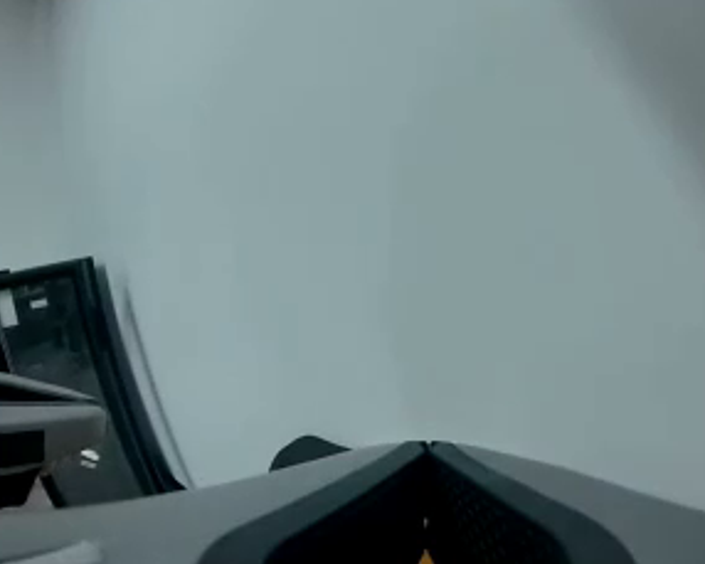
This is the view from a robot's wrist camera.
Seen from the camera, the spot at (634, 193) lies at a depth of 27.9 cm.
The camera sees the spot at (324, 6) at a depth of 45.9 cm.
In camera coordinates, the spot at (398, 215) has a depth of 45.8 cm.
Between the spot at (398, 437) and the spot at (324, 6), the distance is 63.8 cm.
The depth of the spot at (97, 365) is 109.3 cm.
